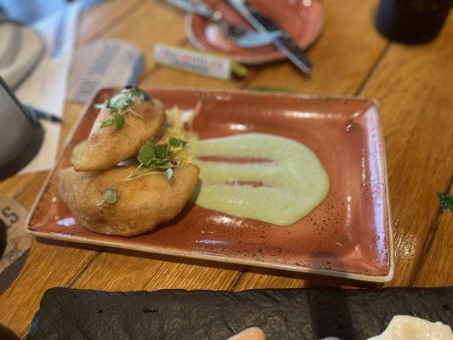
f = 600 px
Give me the longest visible dimension of the rectangular ceramic plate at pixel (257, 241).
1) 10.8 inches
2) 7.0 inches
1
What is the real-world size of the golden fried pastry at pixel (130, 198) at its longest?
1) 1.8 inches
2) 3.8 inches
2
I'd like the distance from the camera to the golden fried pastry at pixel (130, 198).
1) 2.2 inches
2) 17.7 inches
3) 4.4 inches
4) 8.8 inches
2
Let me know the depth of the rectangular ceramic plate at pixel (257, 241).
1) 18.1 inches
2) 9.5 inches
1
